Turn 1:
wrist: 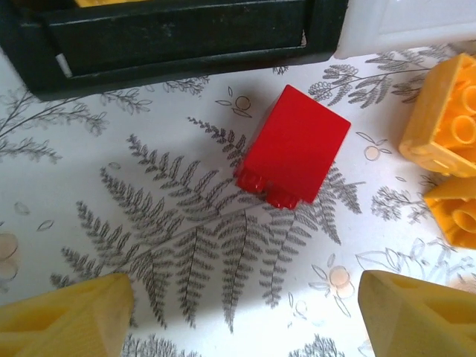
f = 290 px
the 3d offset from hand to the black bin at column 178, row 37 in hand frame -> left 0.024 metres, up 0.072 metres and forward 0.045 metres
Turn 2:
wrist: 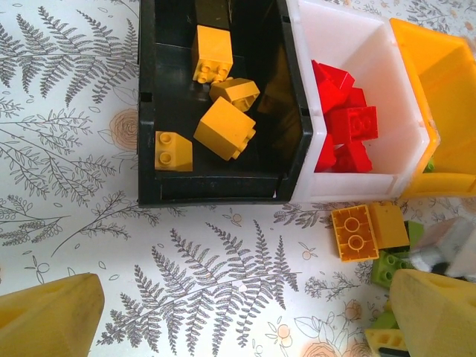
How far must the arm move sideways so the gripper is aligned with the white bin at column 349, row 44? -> right 0.115 metres
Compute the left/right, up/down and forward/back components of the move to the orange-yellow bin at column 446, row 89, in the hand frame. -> right 0.247 metres, up 0.018 metres and forward 0.291 metres
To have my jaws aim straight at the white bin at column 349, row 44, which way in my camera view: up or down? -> up
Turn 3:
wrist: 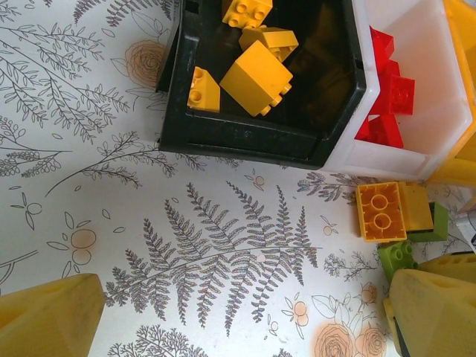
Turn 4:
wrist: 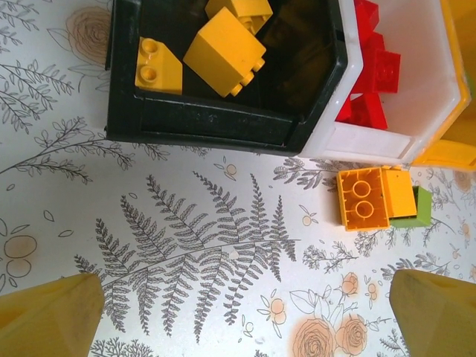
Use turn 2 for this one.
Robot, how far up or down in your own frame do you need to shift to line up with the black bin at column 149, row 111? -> up 0.033 metres
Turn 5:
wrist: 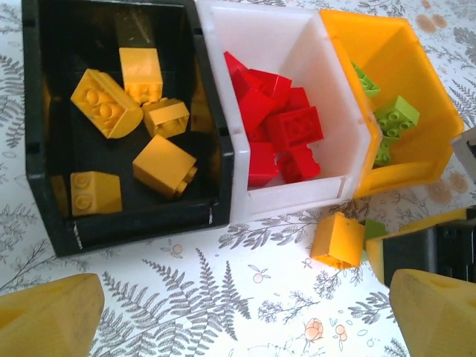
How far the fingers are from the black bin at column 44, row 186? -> 0.132 metres
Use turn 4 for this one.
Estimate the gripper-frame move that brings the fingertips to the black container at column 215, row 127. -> left 0.016 metres, up 0.028 metres and forward 0.088 metres
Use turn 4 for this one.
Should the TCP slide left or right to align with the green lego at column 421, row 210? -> right
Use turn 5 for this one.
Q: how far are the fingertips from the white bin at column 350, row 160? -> 0.188 metres
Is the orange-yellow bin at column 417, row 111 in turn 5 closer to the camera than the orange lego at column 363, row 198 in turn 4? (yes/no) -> no
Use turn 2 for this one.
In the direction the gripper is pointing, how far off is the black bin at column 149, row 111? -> 0.103 metres
